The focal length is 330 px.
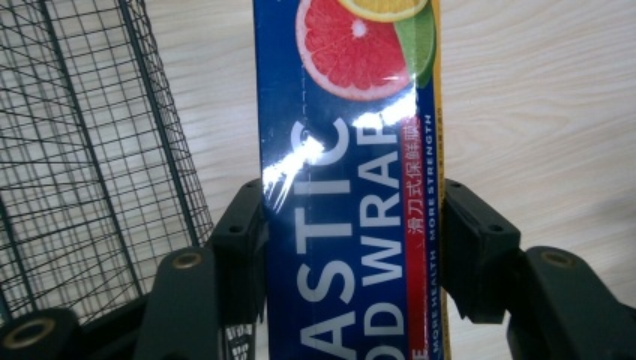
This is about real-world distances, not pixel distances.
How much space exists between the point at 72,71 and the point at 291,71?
0.26 m

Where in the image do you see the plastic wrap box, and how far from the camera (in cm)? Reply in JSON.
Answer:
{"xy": [348, 197], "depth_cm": 8.4}

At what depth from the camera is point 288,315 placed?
0.08 metres

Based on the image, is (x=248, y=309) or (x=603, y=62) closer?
(x=248, y=309)

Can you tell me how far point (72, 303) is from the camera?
0.27m

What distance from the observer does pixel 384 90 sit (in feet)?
0.28

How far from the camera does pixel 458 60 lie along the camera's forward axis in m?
0.31

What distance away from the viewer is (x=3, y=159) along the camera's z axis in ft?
0.83

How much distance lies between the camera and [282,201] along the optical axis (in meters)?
0.09

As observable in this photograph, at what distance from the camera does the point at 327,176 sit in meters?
0.08

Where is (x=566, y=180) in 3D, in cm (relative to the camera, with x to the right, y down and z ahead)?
(26.0, 0.0, 33.8)

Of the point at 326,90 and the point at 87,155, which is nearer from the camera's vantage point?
the point at 326,90

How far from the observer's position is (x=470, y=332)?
324 mm

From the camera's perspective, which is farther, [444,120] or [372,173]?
[444,120]

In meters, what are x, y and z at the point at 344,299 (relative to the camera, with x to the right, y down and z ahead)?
(0.007, 0.030, 0.083)

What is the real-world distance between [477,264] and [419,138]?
3.3cm

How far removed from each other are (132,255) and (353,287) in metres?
0.26

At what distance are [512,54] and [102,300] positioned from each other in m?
0.44
